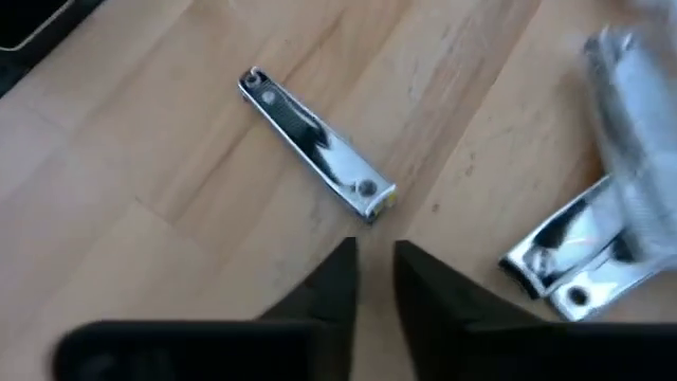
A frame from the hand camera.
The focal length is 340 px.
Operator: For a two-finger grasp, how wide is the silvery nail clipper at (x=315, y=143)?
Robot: approximately 15 millimetres
